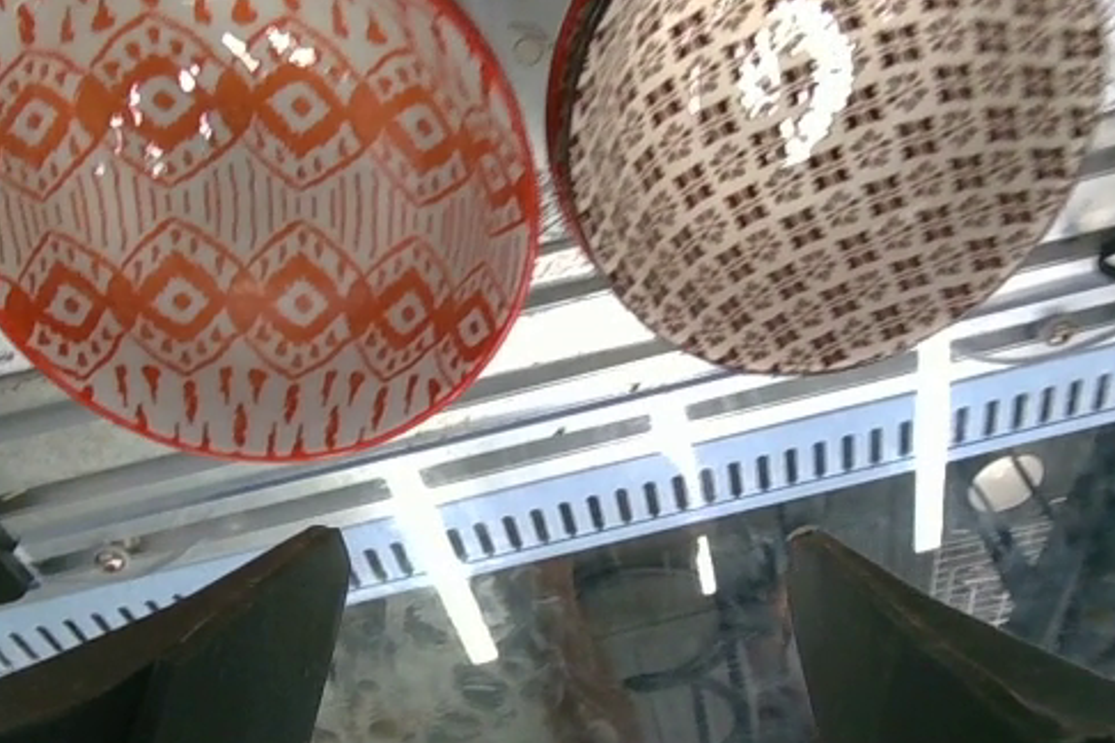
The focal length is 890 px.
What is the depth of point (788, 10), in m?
0.17
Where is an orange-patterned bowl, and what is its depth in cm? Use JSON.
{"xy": [237, 170], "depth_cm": 22.3}
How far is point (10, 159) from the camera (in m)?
0.18
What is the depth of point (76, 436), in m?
0.29
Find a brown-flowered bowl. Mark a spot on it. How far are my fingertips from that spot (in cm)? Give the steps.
Where the fingertips would meet: pixel (561, 549), depth: about 14.9 cm
Brown-flowered bowl: pixel (822, 108), depth: about 18.4 cm
Forward = object depth - fingertip depth = 18.4 - 14.9 = 3.5 cm
Right of the fingertips: about 5.3 cm
Down from the fingertips: about -8.7 cm
Distance = sqrt(forward^2 + right^2 + down^2) = sqrt(3.5^2 + 5.3^2 + (-8.7)^2) = 10.8 cm
